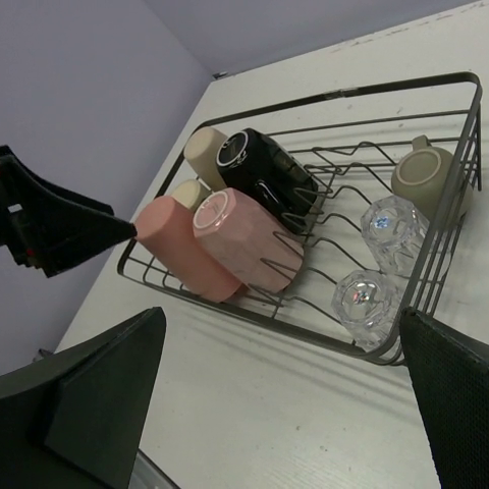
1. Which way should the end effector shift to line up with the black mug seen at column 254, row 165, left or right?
left
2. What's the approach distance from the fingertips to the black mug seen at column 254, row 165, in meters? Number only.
0.263
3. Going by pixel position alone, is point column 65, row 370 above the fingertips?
no
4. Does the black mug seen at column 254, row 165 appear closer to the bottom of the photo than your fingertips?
no
